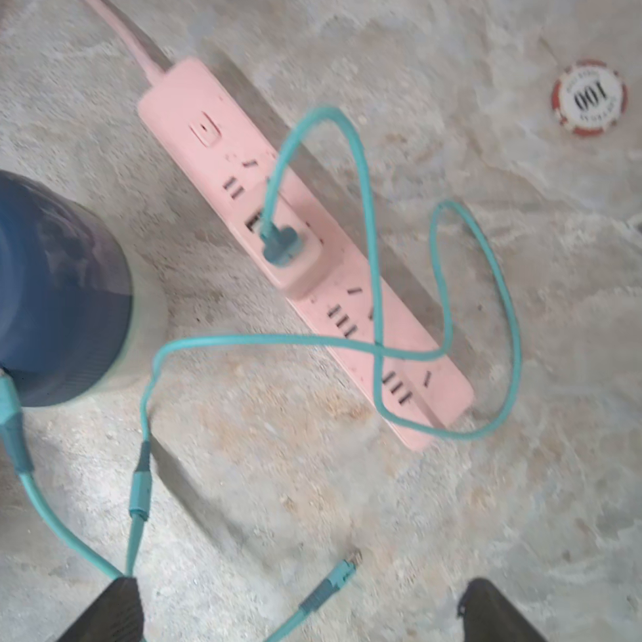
Prompt: If the poker chip located at (x=591, y=91) were shoved to the left across the picture, would it head toward the edge or the middle?
Response: The middle.

Prompt: If a person has spotted the poker chip located at (x=591, y=91), is looking leftward in the picture the right advice for finding the pink power strip?
Response: Yes.

